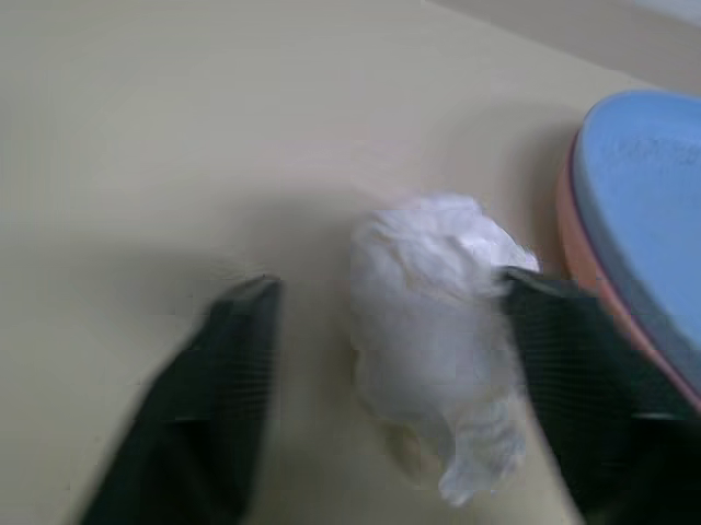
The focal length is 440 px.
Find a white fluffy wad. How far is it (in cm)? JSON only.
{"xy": [436, 372], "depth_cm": 9.2}
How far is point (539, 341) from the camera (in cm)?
8.1
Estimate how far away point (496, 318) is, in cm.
9.6
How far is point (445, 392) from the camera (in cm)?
9.1
